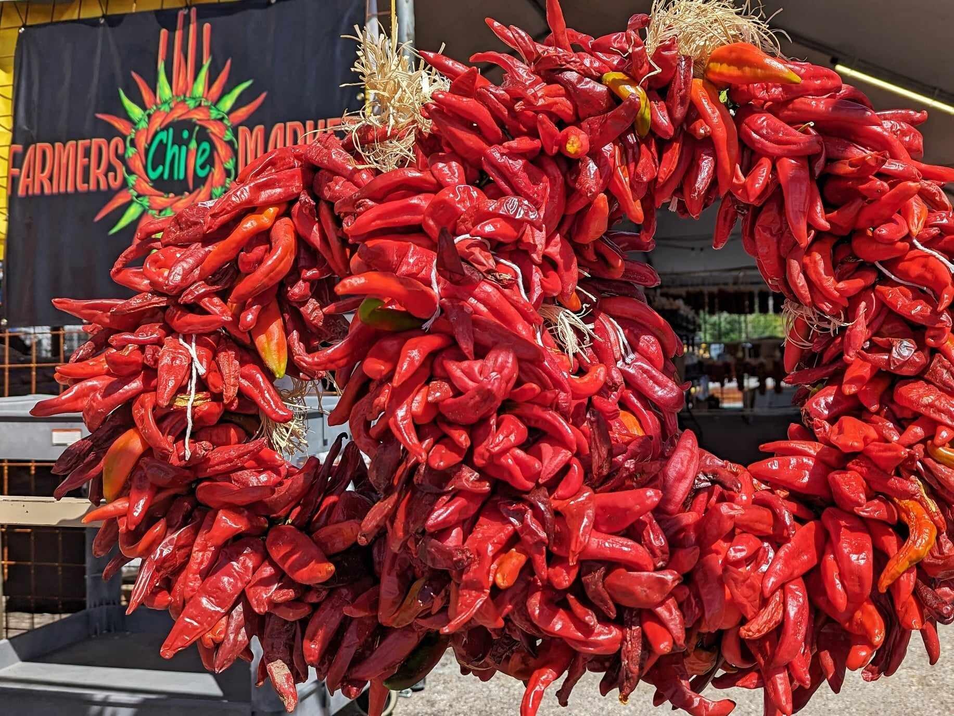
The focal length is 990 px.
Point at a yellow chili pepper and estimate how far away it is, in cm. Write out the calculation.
Location: (912, 543)
Edges: (882, 593), (923, 507)
Size in pixels = sqrt((923 - 882)^2 + (593 - 507)^2) = 95 px
Physical size: about 6.2 cm
Depth = focal length * physical size / size in pixels = 990 * 6.2 / 95 = 64.6 cm
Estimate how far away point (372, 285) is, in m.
0.60
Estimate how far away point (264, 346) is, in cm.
72.6
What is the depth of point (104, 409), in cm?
70.4
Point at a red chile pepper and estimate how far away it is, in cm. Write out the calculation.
Location: (215, 594)
Edges: (164, 658), (259, 539)
Size in pixels = sqrt((259 - 164)^2 + (658 - 539)^2) = 152 px
Physical size: about 10.6 cm
Depth = focal length * physical size / size in pixels = 990 * 10.6 / 152 = 69.0 cm
